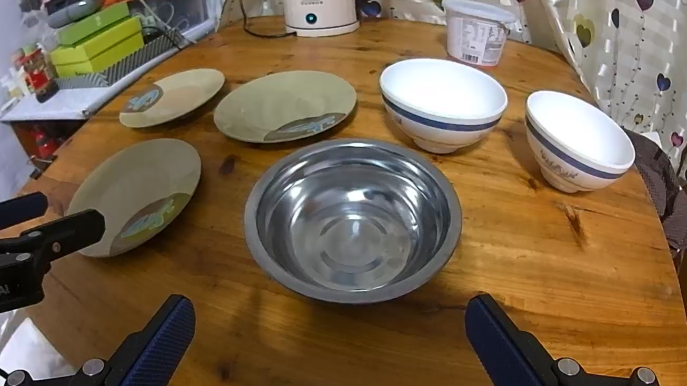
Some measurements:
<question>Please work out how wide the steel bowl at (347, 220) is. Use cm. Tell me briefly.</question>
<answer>Side to side, the width of the steel bowl at (347, 220) is about 12.7 cm.</answer>
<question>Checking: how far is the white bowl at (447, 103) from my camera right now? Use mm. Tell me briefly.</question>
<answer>In camera coordinates, the white bowl at (447, 103) has a depth of 283 mm.</answer>
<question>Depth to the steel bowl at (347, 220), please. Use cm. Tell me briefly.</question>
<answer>From the viewpoint of this photo, the steel bowl at (347, 220) is 22.9 cm away.</answer>
